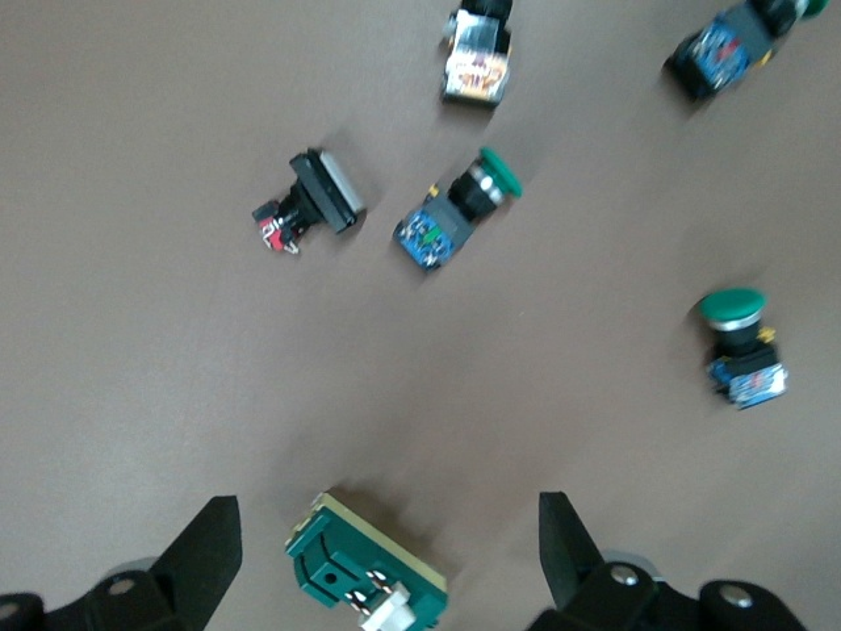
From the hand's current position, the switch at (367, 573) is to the left.
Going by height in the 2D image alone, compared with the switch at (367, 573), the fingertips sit higher.
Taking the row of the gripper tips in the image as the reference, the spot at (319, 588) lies below it.
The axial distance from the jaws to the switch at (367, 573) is 17 centimeters.
